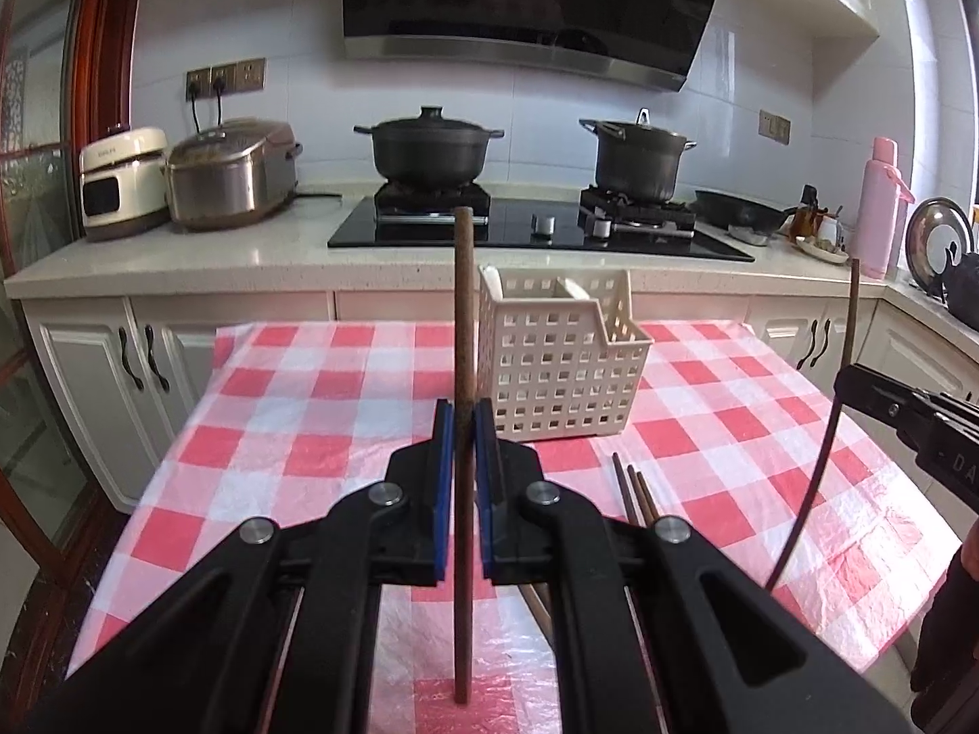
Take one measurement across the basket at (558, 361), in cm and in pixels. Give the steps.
True size ~ 15.7 cm
Edges: (562, 437), (566, 271)
Size in pixels = sqrt((566 - 562)**2 + (437 - 271)**2) = 166 px
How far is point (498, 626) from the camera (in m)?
0.21
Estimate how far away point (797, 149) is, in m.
1.12
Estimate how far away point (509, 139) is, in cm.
106.2
